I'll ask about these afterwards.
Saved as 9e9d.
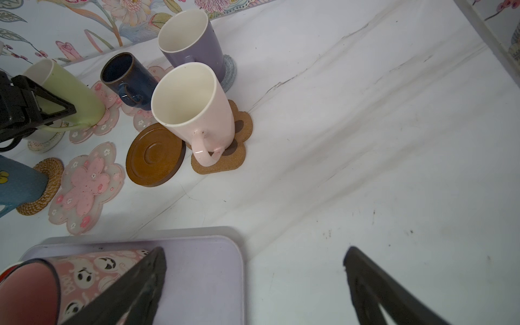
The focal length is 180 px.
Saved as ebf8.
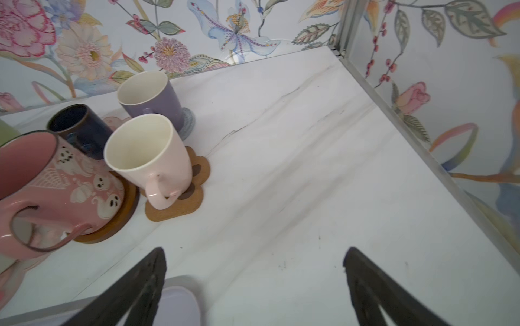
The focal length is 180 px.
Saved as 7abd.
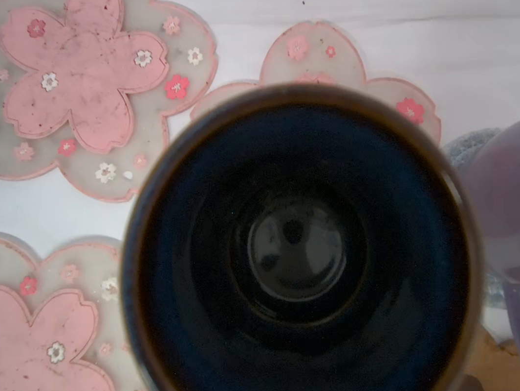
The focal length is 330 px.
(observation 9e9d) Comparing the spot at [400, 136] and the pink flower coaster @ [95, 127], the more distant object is the pink flower coaster @ [95, 127].
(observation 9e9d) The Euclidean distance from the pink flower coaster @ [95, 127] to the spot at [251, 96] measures 0.340 m.
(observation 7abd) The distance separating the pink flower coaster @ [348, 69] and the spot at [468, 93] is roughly 0.079 m.
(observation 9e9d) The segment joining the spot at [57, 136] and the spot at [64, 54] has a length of 0.301 m.
